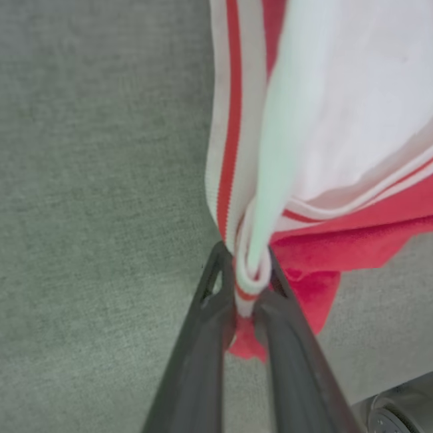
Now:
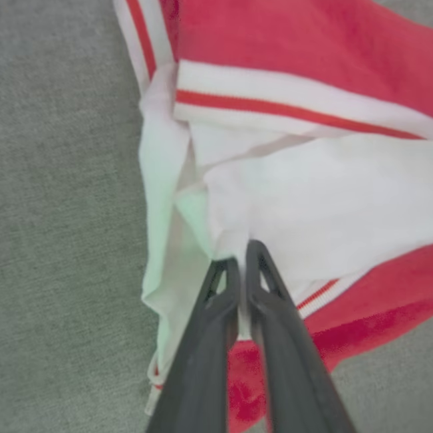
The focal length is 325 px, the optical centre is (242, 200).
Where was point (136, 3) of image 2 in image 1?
out of view
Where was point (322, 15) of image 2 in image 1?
out of view
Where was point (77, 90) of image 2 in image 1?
out of view
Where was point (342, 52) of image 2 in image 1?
out of view
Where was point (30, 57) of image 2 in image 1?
out of view
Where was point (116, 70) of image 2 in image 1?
out of view
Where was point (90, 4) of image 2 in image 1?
out of view
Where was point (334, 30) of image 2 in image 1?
out of view
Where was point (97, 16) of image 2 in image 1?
out of view
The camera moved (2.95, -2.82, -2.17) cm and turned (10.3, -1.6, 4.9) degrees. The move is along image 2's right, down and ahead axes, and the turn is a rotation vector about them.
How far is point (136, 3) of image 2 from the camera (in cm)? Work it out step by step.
Match in image 1: out of view, so can't triangulate
Depth ≈ 11.6 cm
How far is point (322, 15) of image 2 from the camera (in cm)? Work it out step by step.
Match in image 1: out of view, so can't triangulate
Depth ≈ 13.0 cm
